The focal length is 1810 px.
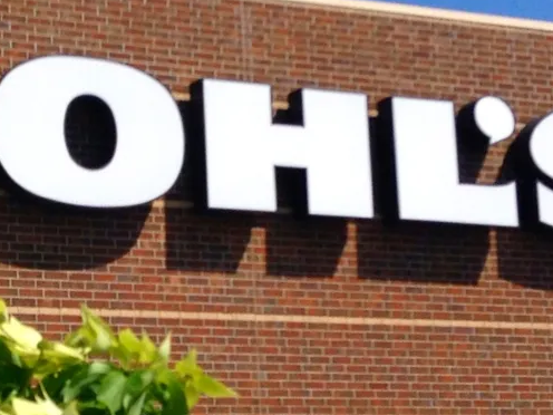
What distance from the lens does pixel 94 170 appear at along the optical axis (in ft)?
57.6

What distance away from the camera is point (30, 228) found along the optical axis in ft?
56.8

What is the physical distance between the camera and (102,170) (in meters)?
17.4

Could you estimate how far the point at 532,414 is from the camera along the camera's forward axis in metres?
19.8

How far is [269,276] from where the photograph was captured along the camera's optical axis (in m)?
18.5

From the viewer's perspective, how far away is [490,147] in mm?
20001

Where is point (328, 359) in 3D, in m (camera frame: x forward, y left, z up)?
(18.73, -0.54, -1.58)

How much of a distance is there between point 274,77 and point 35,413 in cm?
1496

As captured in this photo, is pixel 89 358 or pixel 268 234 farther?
pixel 268 234

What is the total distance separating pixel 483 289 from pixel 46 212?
514 centimetres

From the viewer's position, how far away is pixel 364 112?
19008 mm

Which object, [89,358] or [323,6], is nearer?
[89,358]

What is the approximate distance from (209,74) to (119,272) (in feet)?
7.78

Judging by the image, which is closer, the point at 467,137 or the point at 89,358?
the point at 89,358

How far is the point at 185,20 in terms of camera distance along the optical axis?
61.2ft

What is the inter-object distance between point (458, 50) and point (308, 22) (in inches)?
74.7

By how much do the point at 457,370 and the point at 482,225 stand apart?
159cm

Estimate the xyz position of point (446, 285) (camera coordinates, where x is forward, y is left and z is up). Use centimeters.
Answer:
(1956, -183, -84)

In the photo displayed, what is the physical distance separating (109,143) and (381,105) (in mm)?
3247

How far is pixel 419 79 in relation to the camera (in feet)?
65.2

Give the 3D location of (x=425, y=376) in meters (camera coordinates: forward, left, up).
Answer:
(19.29, -1.59, -1.80)
